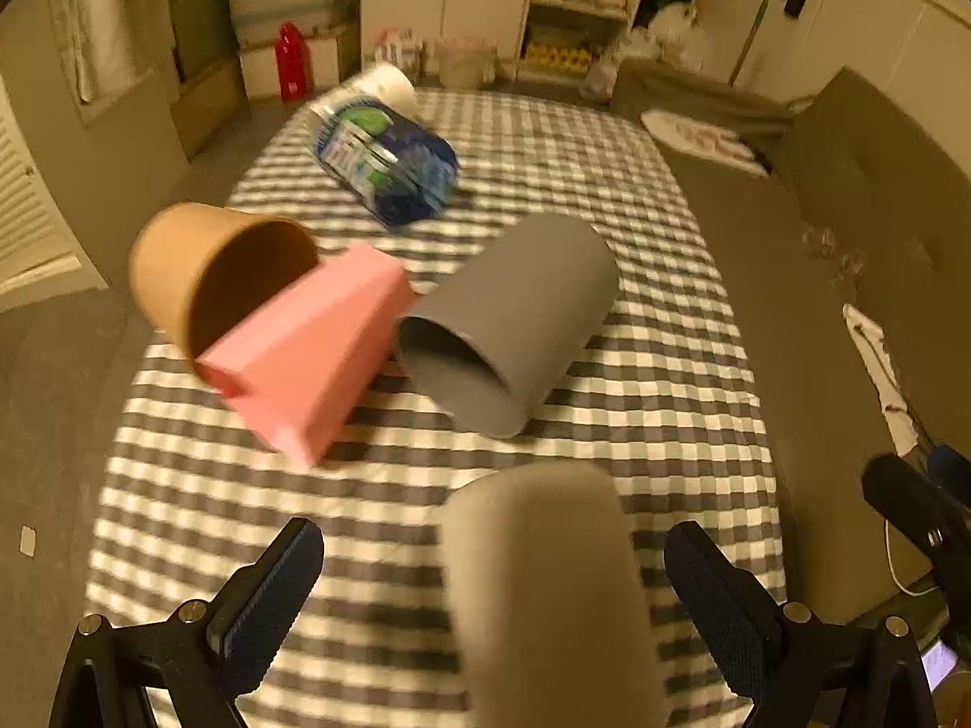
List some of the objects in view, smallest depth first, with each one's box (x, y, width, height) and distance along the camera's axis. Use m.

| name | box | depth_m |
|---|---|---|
| beige cup | [129, 203, 189, 168] | 0.132 |
| pink cup | [198, 241, 217, 225] | 0.148 |
| gray cup | [397, 214, 223, 225] | 0.149 |
| blue plastic bottle | [313, 96, 145, 131] | 0.222 |

